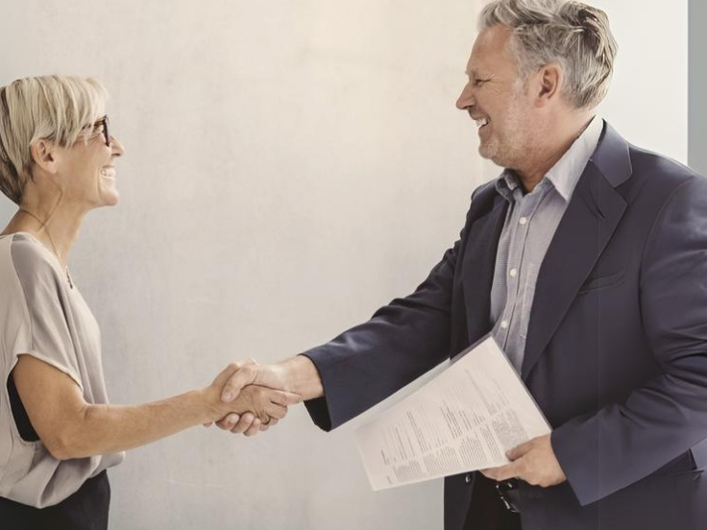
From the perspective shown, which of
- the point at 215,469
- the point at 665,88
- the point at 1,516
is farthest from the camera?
the point at 215,469

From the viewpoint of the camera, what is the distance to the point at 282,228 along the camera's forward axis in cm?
149

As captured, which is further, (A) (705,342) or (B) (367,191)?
(B) (367,191)

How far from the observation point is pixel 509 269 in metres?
1.24

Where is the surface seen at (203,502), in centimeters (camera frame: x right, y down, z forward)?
(-26, 41, 143)

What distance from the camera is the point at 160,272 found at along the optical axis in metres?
1.39

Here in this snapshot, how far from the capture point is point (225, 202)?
1446mm

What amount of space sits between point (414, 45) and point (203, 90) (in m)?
0.41

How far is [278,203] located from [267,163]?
7 centimetres

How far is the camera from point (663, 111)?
114cm

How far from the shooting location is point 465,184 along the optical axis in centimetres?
161

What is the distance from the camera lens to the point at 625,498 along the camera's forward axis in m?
1.06

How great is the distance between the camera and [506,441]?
1084 mm

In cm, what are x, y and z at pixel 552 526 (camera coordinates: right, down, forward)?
(27, 35, 114)

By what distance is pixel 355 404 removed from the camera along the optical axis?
145 cm

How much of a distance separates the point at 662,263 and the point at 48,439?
0.88 m

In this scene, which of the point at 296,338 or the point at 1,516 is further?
the point at 296,338

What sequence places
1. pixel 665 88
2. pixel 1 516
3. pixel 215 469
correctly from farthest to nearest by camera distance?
pixel 215 469
pixel 1 516
pixel 665 88

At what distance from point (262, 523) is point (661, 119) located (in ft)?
3.07

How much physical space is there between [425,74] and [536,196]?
18.0 inches

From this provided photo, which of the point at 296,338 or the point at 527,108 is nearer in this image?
the point at 527,108

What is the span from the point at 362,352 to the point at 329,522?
0.33m

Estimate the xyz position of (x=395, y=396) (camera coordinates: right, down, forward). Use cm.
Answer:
(9, 27, 173)
